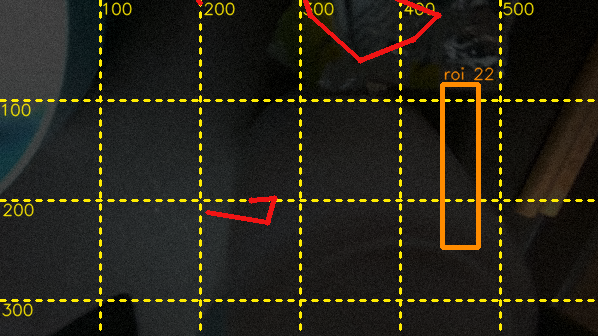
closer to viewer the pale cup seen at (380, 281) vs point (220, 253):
pale cup seen at (380, 281)
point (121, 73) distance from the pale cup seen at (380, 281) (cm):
11.2
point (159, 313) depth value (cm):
16.6
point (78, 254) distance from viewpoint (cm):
15.9
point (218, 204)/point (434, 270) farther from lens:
point (218, 204)
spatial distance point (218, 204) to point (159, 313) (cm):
5.3
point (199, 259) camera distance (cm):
15.9
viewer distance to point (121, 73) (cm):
13.9
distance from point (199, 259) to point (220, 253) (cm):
0.9
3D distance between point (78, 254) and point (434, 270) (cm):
13.9
